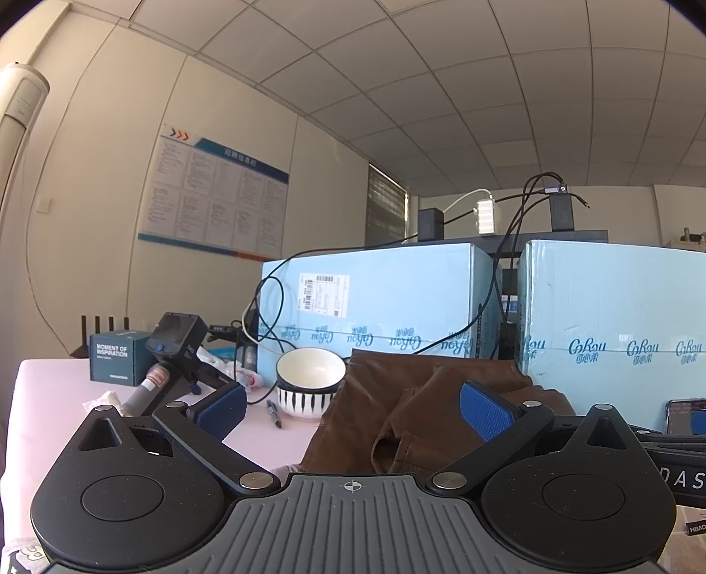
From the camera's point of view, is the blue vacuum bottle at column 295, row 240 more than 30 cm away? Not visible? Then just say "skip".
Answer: skip
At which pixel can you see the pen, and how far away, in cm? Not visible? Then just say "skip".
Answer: column 274, row 413, 48 cm
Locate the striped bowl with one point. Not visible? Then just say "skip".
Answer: column 308, row 379
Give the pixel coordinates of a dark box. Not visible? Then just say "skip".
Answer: column 115, row 358
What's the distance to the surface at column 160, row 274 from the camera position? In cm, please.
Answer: 172 cm or so.
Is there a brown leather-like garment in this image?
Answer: yes
